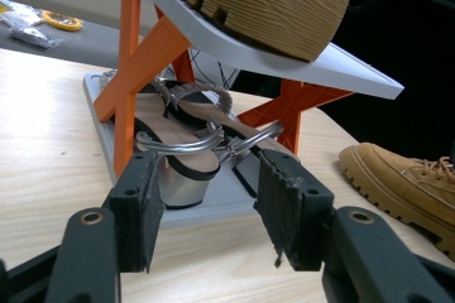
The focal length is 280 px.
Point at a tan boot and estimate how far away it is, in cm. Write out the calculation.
Pixel: (408, 186)
Opposite edges: (391, 215), (429, 162)
Size in pixels = √((429 − 391)² + (215 − 162)²) = 65 px
True size ≈ 10.1 cm
Distance from the camera = focal length × true size ÷ size in pixels = 280 × 10.1 ÷ 65 = 43.5 cm
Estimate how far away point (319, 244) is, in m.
0.07
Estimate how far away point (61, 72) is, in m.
0.38
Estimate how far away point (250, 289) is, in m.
0.24
